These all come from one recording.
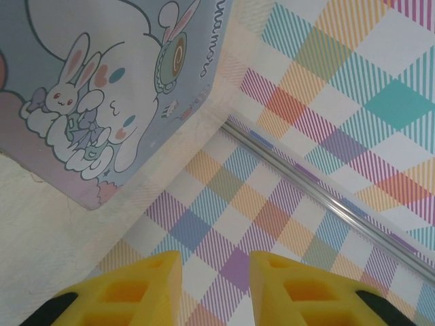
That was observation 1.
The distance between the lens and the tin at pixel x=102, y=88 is 0.099 m.
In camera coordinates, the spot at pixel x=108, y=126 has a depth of 0.121 m.
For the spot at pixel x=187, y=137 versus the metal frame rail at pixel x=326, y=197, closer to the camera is the spot at pixel x=187, y=137.
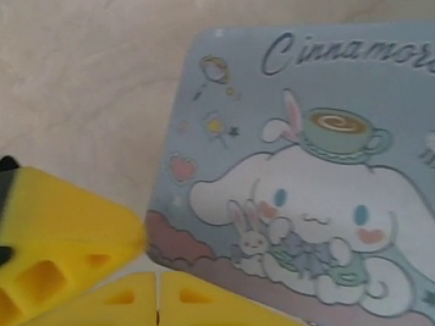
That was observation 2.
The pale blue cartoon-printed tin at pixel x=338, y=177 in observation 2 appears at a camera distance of 0.210 m.
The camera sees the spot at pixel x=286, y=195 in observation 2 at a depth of 0.220 m.
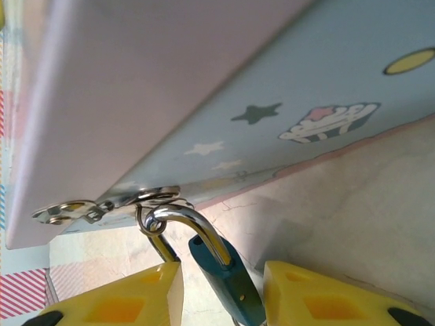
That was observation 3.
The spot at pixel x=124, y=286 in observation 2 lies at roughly 0.084 m from the camera.
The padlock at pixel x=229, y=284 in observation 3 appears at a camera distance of 0.093 m.
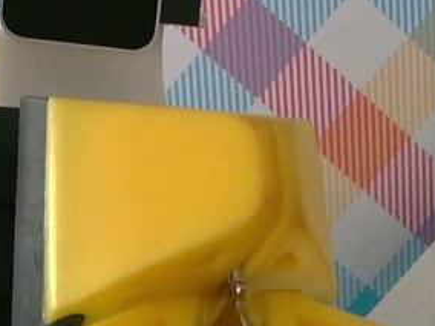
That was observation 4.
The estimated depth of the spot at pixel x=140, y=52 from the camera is 0.165 m.
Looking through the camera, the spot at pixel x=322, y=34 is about 0.700 m away.
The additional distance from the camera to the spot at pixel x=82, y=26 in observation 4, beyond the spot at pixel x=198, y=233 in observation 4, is 0.077 m.
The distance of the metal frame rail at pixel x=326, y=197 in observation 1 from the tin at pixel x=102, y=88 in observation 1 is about 0.855 m.
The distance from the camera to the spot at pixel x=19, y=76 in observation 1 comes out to 0.069 m.
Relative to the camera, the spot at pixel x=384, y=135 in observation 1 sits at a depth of 0.575 m.
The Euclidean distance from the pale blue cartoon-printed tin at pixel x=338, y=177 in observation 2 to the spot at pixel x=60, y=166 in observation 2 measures 0.275 m.
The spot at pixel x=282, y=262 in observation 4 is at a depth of 0.087 m.
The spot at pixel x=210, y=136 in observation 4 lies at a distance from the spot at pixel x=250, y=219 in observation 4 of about 0.013 m.
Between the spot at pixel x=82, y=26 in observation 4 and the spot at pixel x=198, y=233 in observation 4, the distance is 0.096 m.
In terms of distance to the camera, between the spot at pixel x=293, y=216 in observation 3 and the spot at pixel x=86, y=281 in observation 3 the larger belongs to the spot at pixel x=86, y=281 in observation 3.
